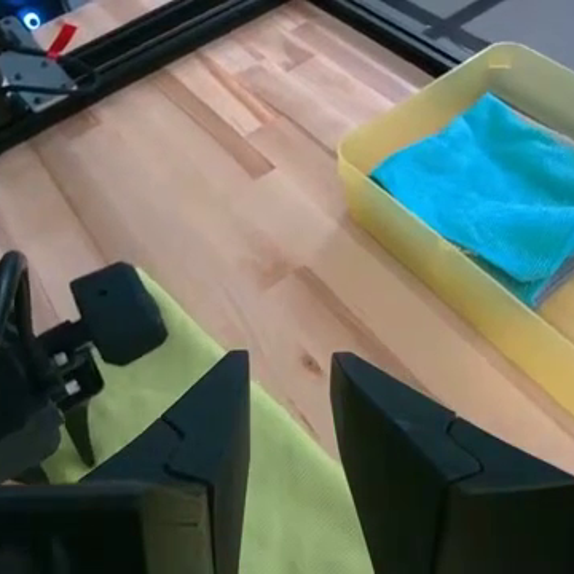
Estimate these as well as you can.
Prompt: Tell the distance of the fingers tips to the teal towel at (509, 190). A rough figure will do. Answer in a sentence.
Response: Distance from the claw tips to the teal towel is estimated at 13 inches.

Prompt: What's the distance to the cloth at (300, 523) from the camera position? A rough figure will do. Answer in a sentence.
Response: Seen from the camera, the cloth at (300, 523) lies at a depth of 12 inches.

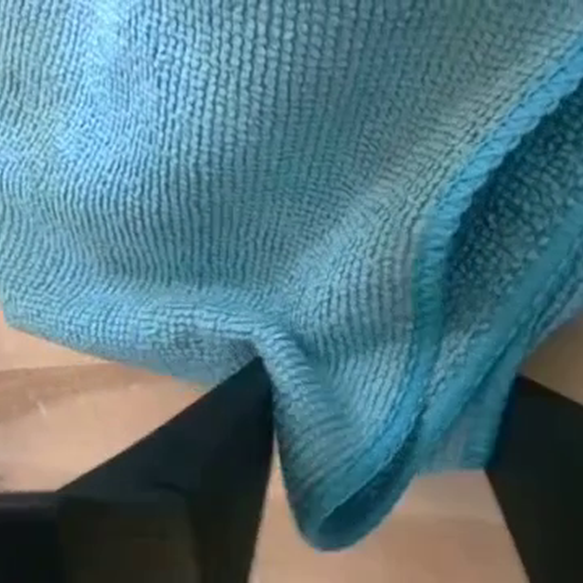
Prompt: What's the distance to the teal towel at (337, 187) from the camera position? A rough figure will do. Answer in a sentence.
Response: Seen from the camera, the teal towel lies at a depth of 4 inches.

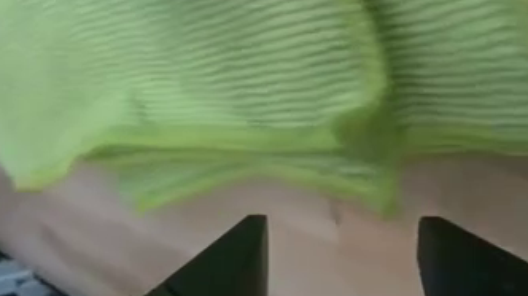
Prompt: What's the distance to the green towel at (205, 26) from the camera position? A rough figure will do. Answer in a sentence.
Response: Seen from the camera, the green towel at (205, 26) lies at a depth of 4 inches.

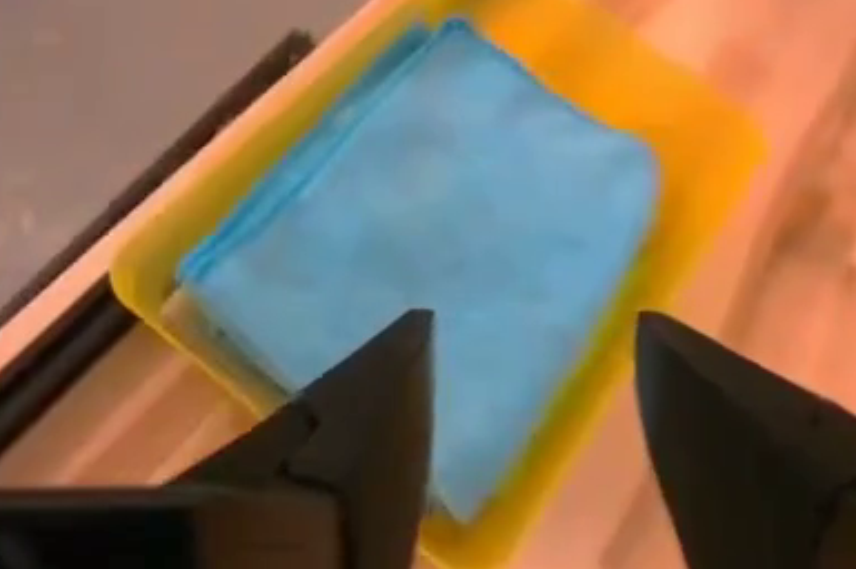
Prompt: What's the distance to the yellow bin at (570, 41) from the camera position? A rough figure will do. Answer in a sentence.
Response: Seen from the camera, the yellow bin lies at a depth of 17 inches.

